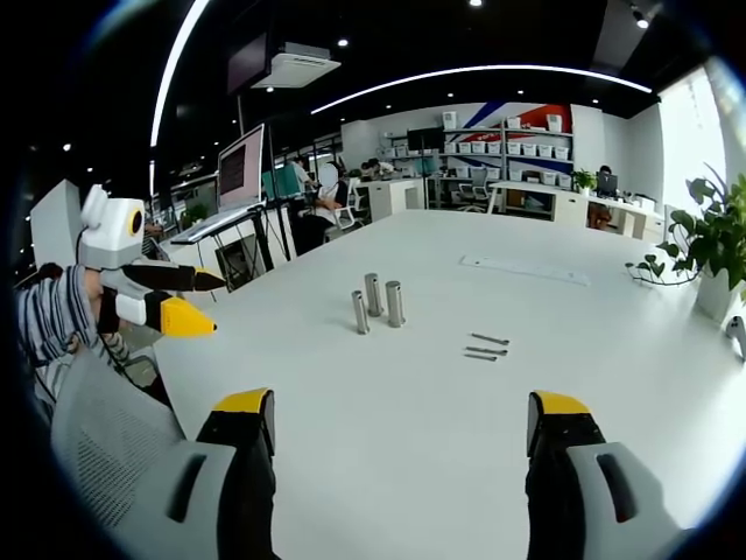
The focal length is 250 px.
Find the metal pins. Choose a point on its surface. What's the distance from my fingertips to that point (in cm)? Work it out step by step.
Where the fingertips would meet: at (395, 398), depth ≈ 12.5 cm
Metal pins: at (378, 301), depth ≈ 37.4 cm
Ahead = object depth − fingertip depth = 37.4 − 12.5 = 24.9 cm
Right of the fingertips ≈ -1.9 cm
Down from the fingertips ≈ -3.8 cm
Total distance = √(ahead² + right² + down²) = √(24.9² + (-1.9)² + (-3.8)²) = 25.3 cm
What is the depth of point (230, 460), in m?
0.069
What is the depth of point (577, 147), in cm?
316.1
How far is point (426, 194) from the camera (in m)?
4.090
